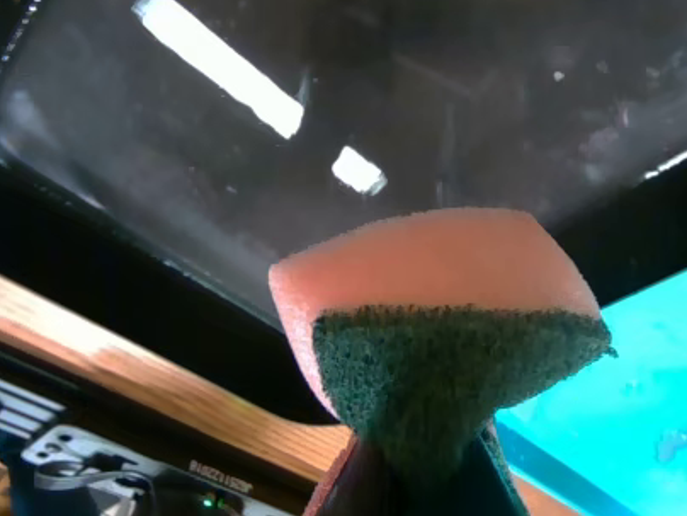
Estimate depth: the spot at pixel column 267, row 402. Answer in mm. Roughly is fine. 249 mm from the camera.
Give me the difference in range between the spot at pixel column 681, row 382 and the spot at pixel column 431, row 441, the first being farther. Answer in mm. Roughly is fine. The spot at pixel column 681, row 382 is 184 mm farther back.
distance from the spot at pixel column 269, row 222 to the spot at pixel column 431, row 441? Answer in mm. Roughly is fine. About 160 mm apart.
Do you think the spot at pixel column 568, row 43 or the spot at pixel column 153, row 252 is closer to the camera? Closer: the spot at pixel column 568, row 43
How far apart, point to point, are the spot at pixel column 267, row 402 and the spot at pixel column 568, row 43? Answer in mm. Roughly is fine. I'd say 186 mm.
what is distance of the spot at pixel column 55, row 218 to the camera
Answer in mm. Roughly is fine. Maybe 225 mm.
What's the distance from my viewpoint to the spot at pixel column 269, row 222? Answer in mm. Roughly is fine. It's roughly 221 mm from the lens.
